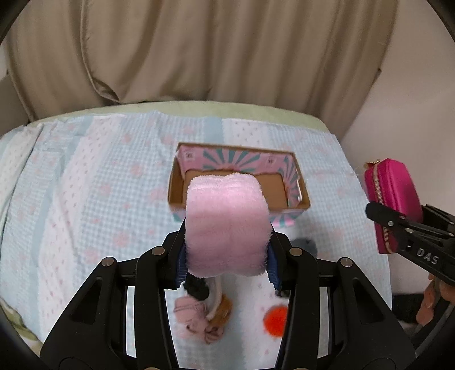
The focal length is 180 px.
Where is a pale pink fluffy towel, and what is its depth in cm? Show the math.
Pixel: (228, 224)
Endpoints: (185, 226), (270, 223)
Size in the image = √((270 − 185)² + (226 − 223)²) = 85 px
True size ≈ 4.6 cm
Depth = focal length × true size / size in the image = 180 × 4.6 / 85 = 9.7 cm
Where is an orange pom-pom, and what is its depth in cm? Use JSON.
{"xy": [275, 316], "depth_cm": 29.6}
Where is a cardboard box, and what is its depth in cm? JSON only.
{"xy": [275, 168], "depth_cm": 50.4}
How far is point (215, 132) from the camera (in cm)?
63.7
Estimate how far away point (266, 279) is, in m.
0.356
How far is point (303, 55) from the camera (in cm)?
59.7
